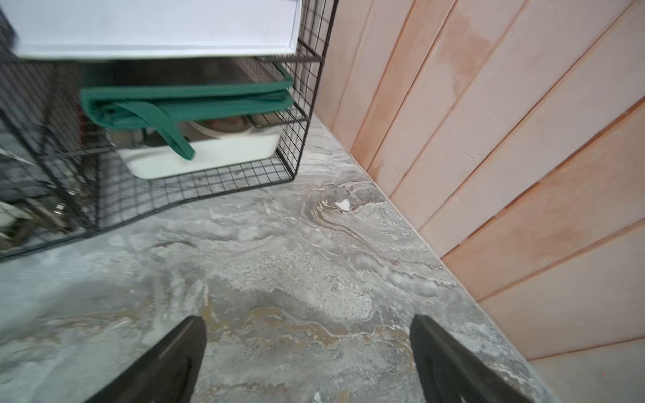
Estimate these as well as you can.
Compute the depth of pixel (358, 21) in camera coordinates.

14.9 in.

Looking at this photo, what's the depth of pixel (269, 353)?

7.5 in.

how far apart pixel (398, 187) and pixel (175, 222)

13.2 in.

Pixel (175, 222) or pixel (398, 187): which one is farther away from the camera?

Pixel (398, 187).

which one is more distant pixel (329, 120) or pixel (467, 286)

Pixel (329, 120).

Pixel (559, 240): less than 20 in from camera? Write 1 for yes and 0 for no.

1

